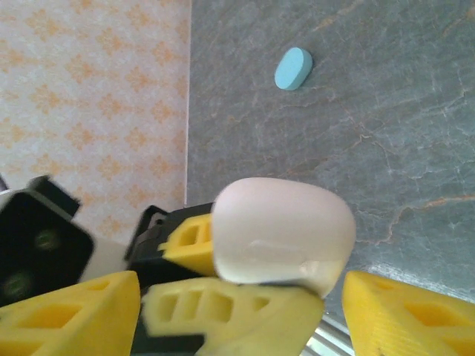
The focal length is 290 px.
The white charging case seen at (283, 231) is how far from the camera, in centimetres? The white charging case seen at (283, 231) sits about 8.3 centimetres away.
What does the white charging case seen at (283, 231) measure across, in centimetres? I'd say 4.2 centimetres.
